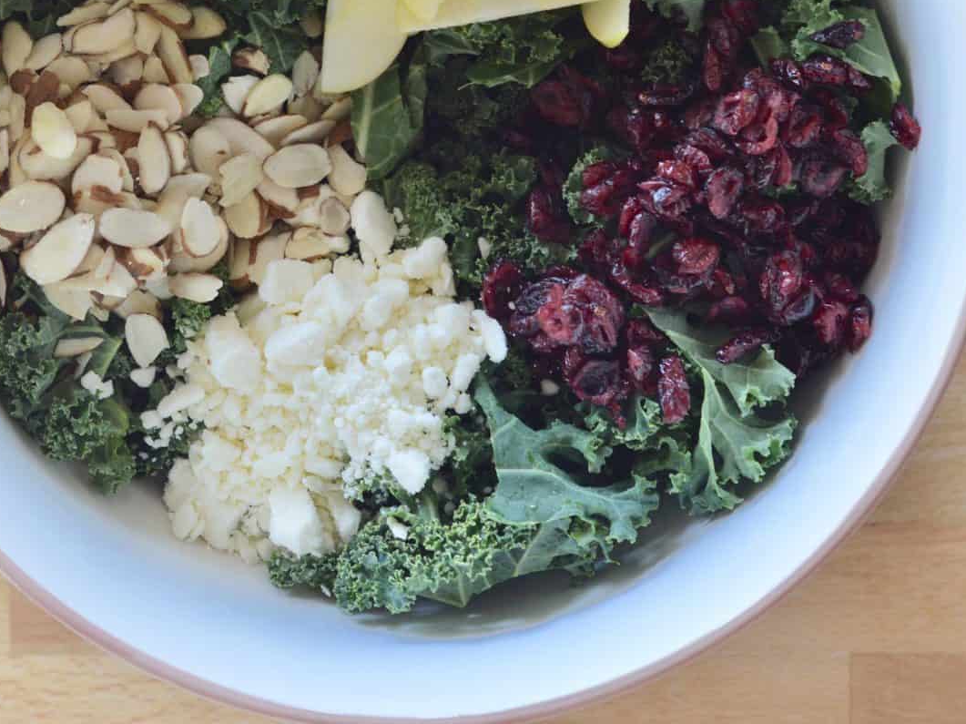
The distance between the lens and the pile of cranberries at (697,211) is 552 millimeters.
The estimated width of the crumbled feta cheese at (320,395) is 108 millimeters.
